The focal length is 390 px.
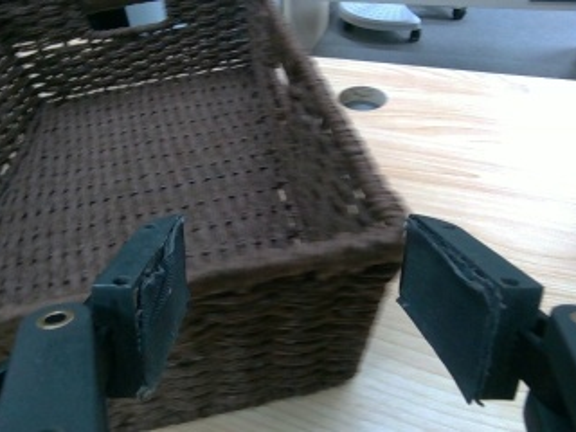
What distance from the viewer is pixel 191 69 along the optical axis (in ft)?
1.429

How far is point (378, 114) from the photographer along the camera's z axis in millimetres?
389

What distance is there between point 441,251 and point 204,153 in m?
0.283

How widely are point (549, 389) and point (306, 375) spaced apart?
14.1 cm

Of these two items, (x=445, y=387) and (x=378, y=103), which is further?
(x=378, y=103)

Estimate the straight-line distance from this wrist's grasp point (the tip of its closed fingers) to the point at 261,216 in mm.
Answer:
175

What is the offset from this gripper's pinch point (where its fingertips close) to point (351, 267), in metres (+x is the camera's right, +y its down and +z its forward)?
(0.021, 0.009, 0.024)

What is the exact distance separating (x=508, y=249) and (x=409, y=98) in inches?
7.82

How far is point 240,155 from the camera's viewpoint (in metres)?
0.336

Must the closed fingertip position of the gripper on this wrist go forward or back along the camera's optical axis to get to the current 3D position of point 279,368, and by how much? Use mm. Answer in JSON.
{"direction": "forward", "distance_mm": 68}

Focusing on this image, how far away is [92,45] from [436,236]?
16.81 inches

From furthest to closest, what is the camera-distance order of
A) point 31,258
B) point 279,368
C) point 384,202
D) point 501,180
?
point 501,180, point 31,258, point 279,368, point 384,202

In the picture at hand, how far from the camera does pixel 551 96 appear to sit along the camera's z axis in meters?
0.396

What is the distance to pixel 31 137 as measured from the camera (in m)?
0.370

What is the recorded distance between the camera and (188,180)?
12.49 inches

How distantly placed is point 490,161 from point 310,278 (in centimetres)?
25.9

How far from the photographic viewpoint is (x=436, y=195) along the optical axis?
12.13 inches

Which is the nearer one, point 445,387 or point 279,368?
point 279,368

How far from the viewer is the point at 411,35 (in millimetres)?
1815

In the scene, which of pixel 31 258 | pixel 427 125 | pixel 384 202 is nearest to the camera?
pixel 384 202

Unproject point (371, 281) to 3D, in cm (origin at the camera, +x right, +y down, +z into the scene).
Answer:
(3.1, 2.5, 15.1)

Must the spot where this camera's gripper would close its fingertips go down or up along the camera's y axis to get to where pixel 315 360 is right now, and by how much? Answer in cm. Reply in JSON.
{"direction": "down", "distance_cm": 5.9}

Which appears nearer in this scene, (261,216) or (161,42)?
(261,216)

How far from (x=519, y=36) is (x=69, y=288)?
206.0 centimetres

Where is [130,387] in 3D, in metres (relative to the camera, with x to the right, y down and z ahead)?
(-0.028, 0.031, 0.068)

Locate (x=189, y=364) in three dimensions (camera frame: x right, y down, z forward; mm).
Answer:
(-41, 62, 161)

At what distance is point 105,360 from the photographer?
0.061m
